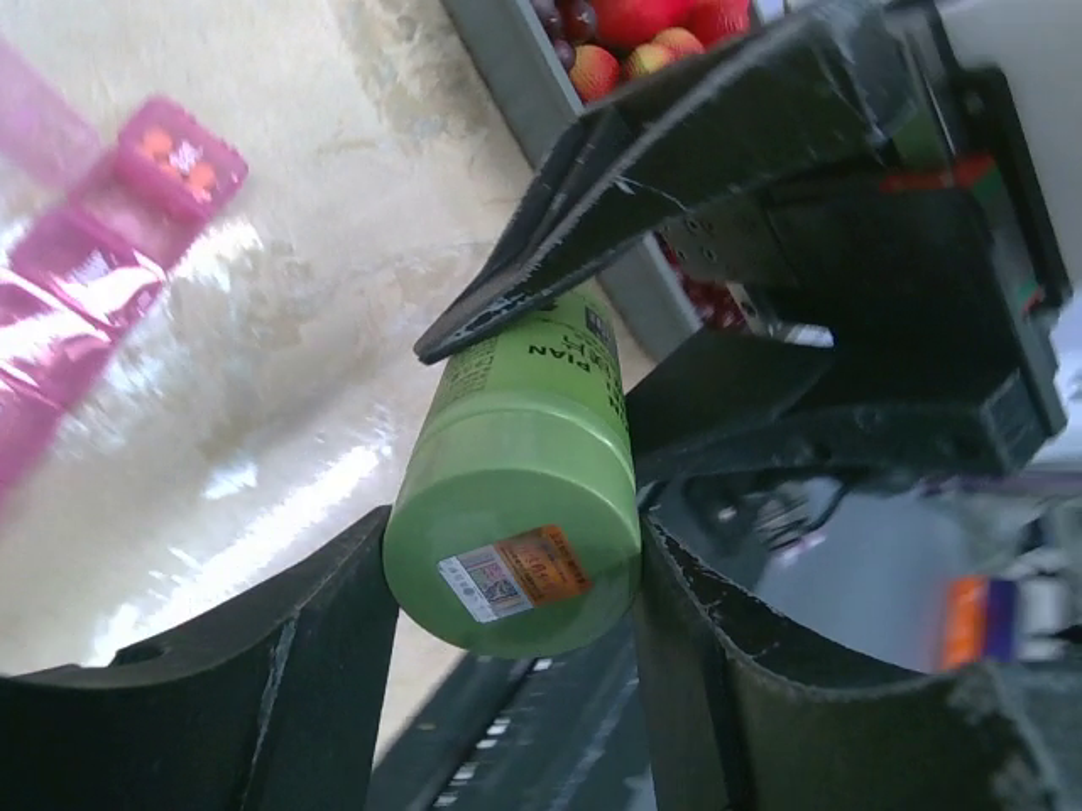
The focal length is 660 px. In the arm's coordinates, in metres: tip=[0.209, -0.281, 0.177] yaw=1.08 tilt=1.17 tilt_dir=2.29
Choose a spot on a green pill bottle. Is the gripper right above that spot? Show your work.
Green pill bottle: at (513, 544)
Spot straight below the gripper: (268, 529)
Gap right in the picture: about -0.018 m (measured parallel to the ground, though from here the point appears right of the landing spot)
Gap up in the picture: about -0.005 m
Picture right, in the arm's axes = (cos(yaw), sin(yaw)) = (cos(1.08), sin(1.08)) = (0.471, 0.882)
Picture up, in the arm's axes = (-sin(yaw), cos(yaw)) = (-0.882, 0.471)
Move = gap right * picture right + gap up * picture up = -0.018 * (0.471, 0.882) + (-0.005) * (-0.882, 0.471) = (-0.004, -0.018) m
Target = tip + move = (0.209, -0.281) + (-0.004, -0.018) = (0.205, -0.299) m
Length of the move = sqrt((-0.004)^2 + (-0.018)^2) = 0.018 m
Lined up (within 0.02 m)? 0.018 < 0.02, so yes
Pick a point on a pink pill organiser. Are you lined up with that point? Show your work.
Pink pill organiser: at (88, 269)
Spot straight below the gripper: (268, 529)
Gap right in the picture: about -0.076 m
Gap up in the picture: about 0.084 m
Picture right, in the arm's axes = (cos(yaw), sin(yaw)) = (cos(1.08), sin(1.08)) = (0.471, 0.882)
Picture up, in the arm's axes = (-sin(yaw), cos(yaw)) = (-0.882, 0.471)
Move = gap right * picture right + gap up * picture up = -0.076 * (0.471, 0.882) + 0.084 * (-0.882, 0.471) = (-0.110, -0.027) m
Target = tip + move = (0.209, -0.281) + (-0.110, -0.027) = (0.099, -0.308) m
Length of the move = sqrt((-0.110)^2 + (-0.027)^2) = 0.113 m
Lined up (within 0.02 m)? 0.113 >= 0.02, so no
